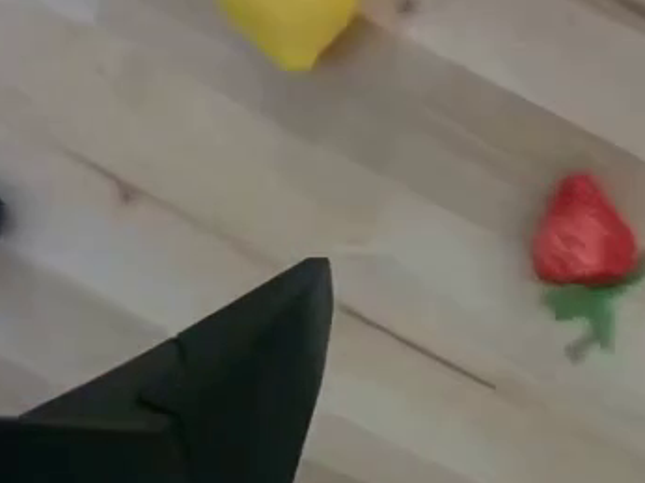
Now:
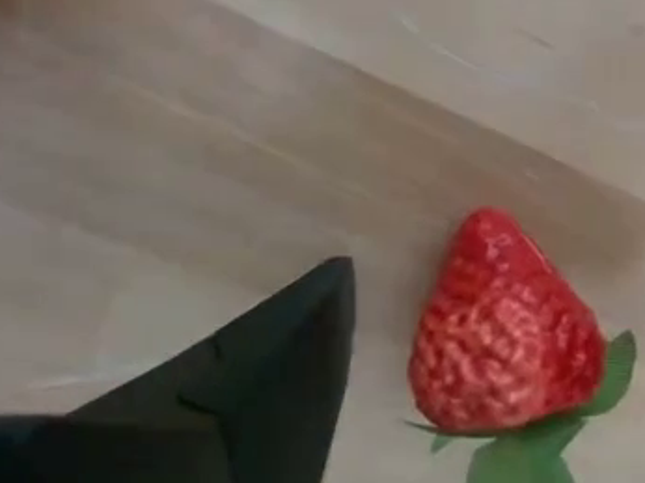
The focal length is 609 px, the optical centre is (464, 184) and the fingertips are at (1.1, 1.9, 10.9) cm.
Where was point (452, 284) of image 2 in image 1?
[565, 213]
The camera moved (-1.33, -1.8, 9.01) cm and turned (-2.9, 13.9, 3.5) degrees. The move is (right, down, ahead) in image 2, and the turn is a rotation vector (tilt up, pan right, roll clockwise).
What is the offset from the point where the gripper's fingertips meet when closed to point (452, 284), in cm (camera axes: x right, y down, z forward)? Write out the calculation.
Same point in image 1: (565, 213)
Lens distortion: small
With the camera's turn undone = (565, 213) rotated by (2.9, -13.9, -3.5) degrees = (417, 180)
Disparity in y = 180 - 284 = -104 px
Pixels from centre = 180 - 184 = -4 px
Depth = (focal length * move down - pixels from centre * move ahead) / disparity = (609 * (-1.8) - (-4) * 9.01) / (-104) = (-1096.2 - (-36.04)) / (-104) = -1060.16 / (-104) = 10.2 cm
Right of the camera = (x - centre x) * depth / focal length = (452 - 464) * 10.2 / 609 = -0.2 cm
Down from the camera = (y - centre y) * depth / focal length = (284 - 184) * 10.2 / 609 = 1.7 cm
Offset = (right, down, depth) - fingertips = (-0.2, 1.7, 10.2) - (1.1, 1.9, 10.9) = (-1.3, -0.2, -0.7) cm
Between the fingers? yes
